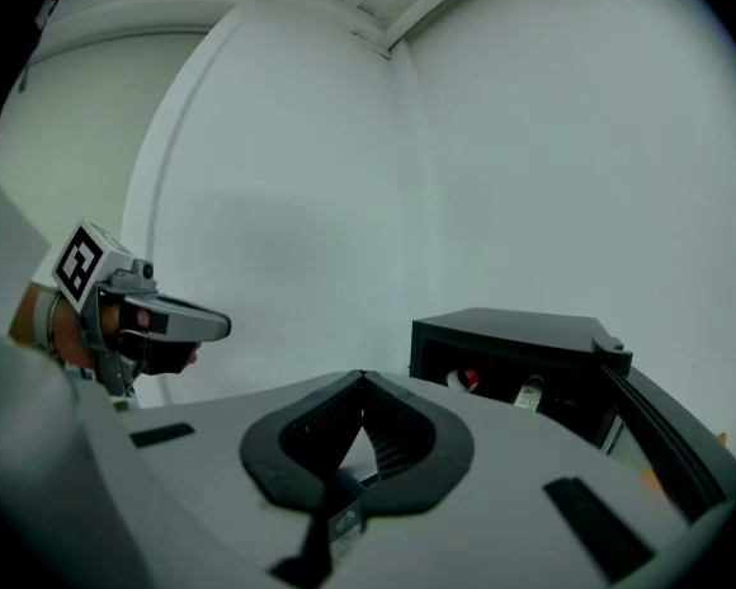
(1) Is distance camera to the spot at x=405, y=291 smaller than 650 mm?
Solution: no
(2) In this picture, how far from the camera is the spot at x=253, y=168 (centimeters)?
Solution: 49.3 cm
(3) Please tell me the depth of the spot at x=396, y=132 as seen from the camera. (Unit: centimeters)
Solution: 81.1 cm
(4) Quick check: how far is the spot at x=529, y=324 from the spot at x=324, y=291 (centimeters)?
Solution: 60.9 cm
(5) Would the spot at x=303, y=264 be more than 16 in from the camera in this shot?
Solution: yes
